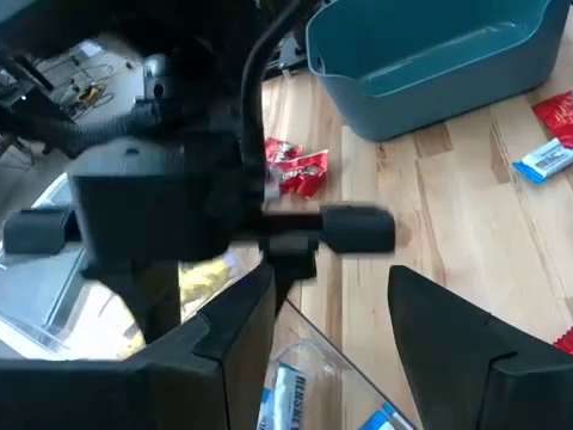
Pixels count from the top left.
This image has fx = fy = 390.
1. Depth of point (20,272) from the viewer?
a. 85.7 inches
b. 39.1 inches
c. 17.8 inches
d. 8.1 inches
c
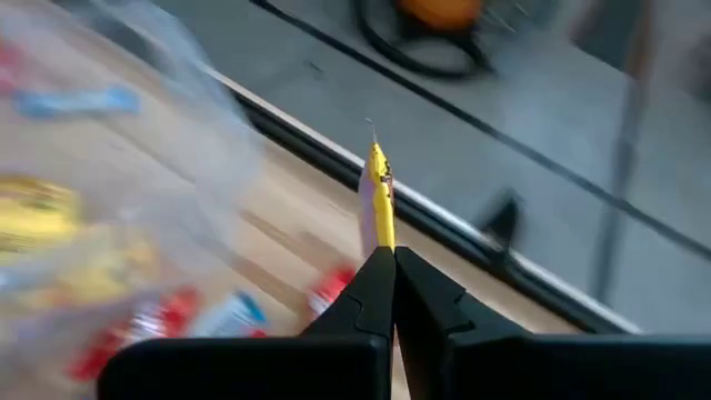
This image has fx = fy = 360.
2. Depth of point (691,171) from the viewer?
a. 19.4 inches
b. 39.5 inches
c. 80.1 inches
c
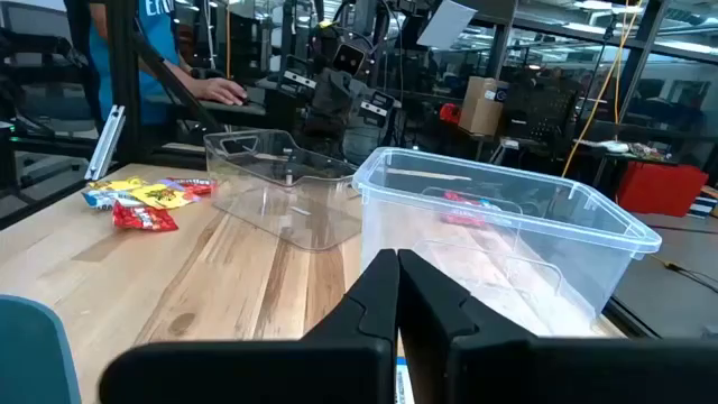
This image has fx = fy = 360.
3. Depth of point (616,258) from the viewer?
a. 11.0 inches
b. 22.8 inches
a
